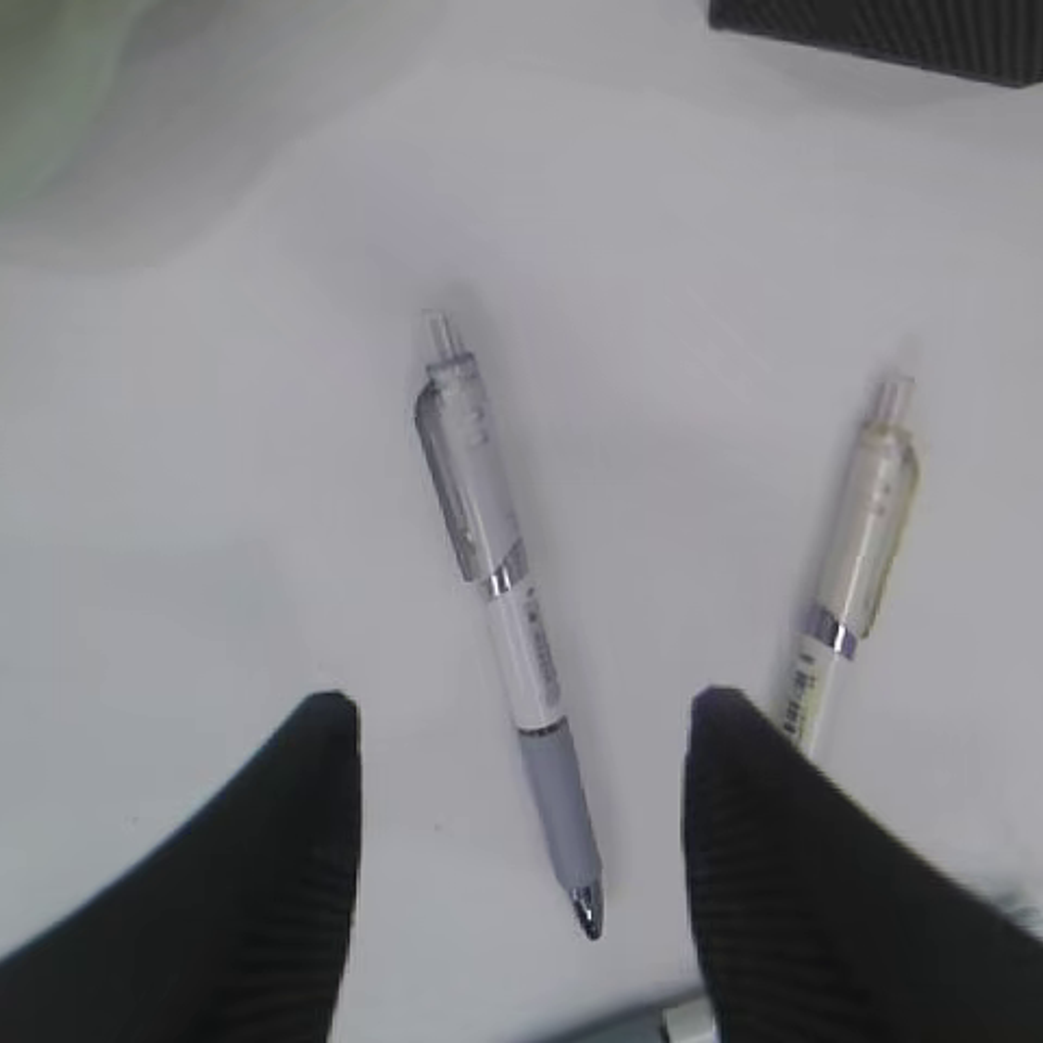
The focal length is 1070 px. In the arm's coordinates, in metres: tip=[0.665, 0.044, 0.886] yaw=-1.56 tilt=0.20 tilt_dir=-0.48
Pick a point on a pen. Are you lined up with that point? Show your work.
Pen: at (453, 424)
Going straight down, the gripper lands at: (468, 537)
Error right in the image ≈ -0.003 m
Error up in the image ≈ 0.024 m
Image right, in the arm's axes = (cos(yaw), sin(yaw)) = (cos(-1.56), sin(-1.56)) = (0.011, -1.000)
Image up, in the arm's axes = (-sin(yaw), cos(yaw)) = (1.000, 0.011)
Move = error right × image right + error up × image up = -0.003 × (0.011, -1.000) + 0.024 × (1.000, 0.011) = (0.024, 0.003) m
New position = tip + move = (0.665, 0.044) + (0.024, 0.003) = (0.689, 0.047) m
Length of the move = √(0.024² + 0.003²) = 0.024 m
Lined up (within 0.02 m)? 0.024 ≥ 0.02, so no
